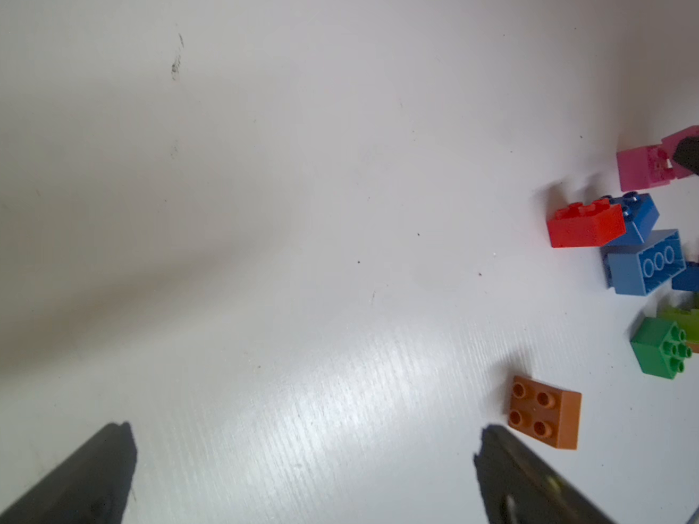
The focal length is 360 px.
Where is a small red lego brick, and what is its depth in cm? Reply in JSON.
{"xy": [581, 225], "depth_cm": 23.9}
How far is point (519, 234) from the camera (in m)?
0.25
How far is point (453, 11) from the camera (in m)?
0.23
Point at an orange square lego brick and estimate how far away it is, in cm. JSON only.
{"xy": [542, 407], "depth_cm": 22.4}
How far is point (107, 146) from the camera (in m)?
0.15
